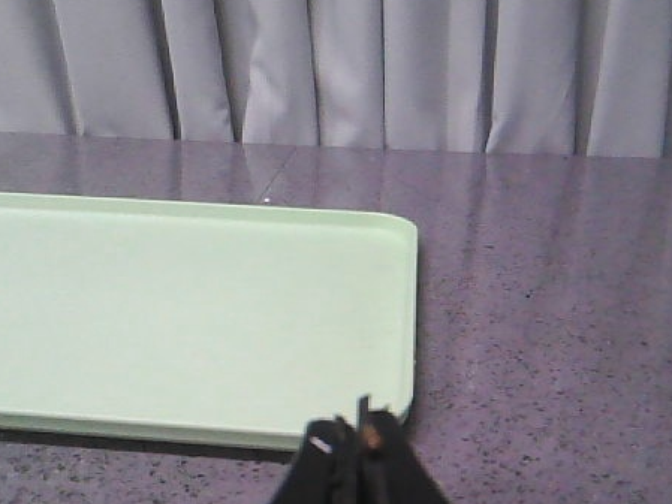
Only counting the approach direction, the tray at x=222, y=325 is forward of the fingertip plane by 24.0 cm.
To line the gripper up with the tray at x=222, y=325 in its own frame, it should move 6.4 cm left and 8.5 cm down.
